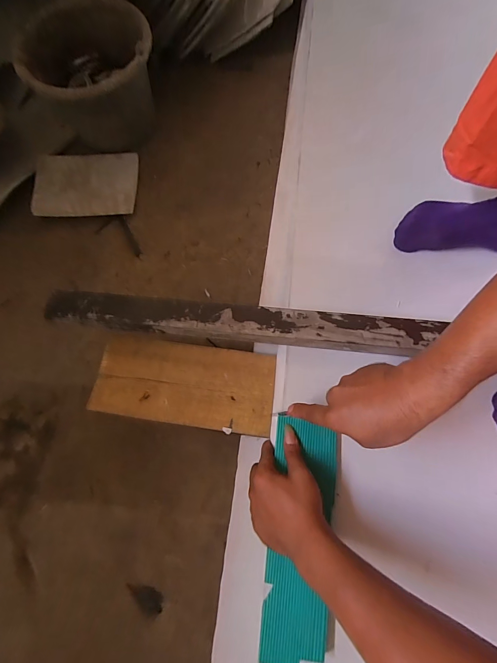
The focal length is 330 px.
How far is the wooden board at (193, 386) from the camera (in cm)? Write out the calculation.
Edge pixels: (99, 370), (273, 397)
True size ≈ 28.1 cm
Size in pixels = √((273 − 99)² + (397 − 370)²) = 176 px
Depth = focal length × true size ÷ size in pixels = 330 × 28.1 ÷ 176 = 52.7 cm
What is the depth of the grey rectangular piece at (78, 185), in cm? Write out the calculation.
Edge pixels: (33, 187), (137, 184)
True size ≈ 24.0 cm
Size in pixels = √((137 − 33)² + (187 − 184)²) = 104 px
Depth = focal length × true size ÷ size in pixels = 330 × 24.0 ÷ 104 = 76.2 cm
